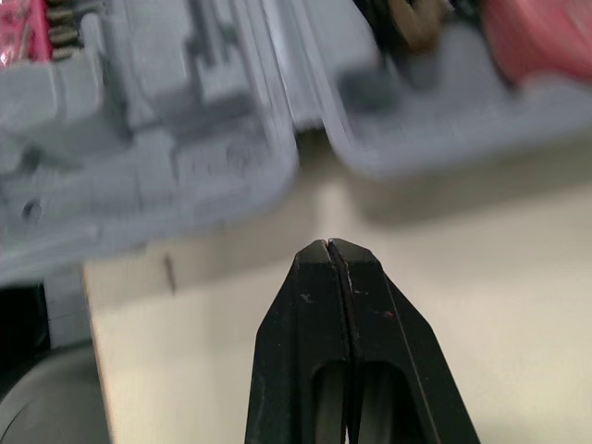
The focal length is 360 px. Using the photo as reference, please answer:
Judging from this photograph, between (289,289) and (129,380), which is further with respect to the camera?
(129,380)

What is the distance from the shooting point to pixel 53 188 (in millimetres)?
111

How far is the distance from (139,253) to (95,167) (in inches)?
1.14

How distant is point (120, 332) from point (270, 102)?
81mm

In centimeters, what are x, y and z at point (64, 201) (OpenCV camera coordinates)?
(-6.9, -0.6, 10.9)

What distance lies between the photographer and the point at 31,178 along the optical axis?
0.369 feet

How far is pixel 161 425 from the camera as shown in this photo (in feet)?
0.341

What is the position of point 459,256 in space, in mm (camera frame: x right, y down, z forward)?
(45, 10, 100)

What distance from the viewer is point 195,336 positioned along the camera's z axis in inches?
4.17

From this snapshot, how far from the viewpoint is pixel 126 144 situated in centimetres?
10.9

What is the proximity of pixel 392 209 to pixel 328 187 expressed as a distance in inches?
0.76

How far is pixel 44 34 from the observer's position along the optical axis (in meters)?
0.115

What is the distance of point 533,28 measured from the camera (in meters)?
0.092

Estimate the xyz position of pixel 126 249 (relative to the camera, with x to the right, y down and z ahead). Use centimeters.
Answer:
(-4.3, 0.7, 9.3)

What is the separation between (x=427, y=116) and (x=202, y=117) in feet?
0.209

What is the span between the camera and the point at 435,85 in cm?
10.2

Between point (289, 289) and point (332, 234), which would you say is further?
point (332, 234)

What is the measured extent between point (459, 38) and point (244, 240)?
0.085 meters

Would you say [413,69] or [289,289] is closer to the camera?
[289,289]

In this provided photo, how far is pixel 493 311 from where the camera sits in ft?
0.321
